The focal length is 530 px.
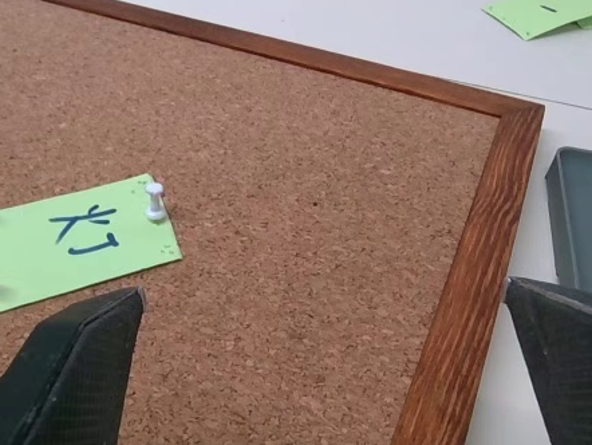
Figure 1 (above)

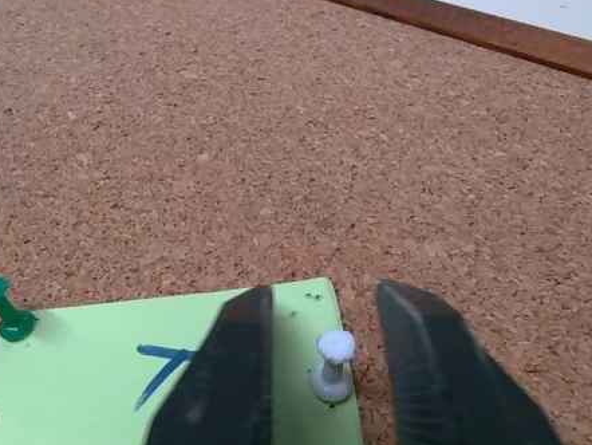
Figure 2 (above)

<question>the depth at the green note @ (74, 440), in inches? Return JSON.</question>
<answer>{"value_in": 3.6}</answer>
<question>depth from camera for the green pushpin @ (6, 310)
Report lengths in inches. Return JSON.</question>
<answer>{"value_in": 4.1}</answer>
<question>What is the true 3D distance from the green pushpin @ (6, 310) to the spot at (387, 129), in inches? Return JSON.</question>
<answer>{"value_in": 4.2}</answer>
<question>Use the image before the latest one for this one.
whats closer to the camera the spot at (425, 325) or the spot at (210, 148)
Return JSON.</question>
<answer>{"value": "spot at (425, 325)"}</answer>
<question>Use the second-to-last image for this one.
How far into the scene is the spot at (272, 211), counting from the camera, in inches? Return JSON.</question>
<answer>{"value_in": 7.9}</answer>
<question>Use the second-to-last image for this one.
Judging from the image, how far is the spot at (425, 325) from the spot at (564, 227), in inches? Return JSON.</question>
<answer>{"value_in": 3.1}</answer>
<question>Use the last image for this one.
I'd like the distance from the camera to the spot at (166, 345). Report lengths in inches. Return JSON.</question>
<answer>{"value_in": 4.1}</answer>
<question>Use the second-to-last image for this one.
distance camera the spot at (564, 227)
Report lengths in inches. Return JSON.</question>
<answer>{"value_in": 8.1}</answer>
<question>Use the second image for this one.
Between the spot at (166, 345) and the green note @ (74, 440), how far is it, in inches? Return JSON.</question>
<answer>{"value_in": 0.9}</answer>
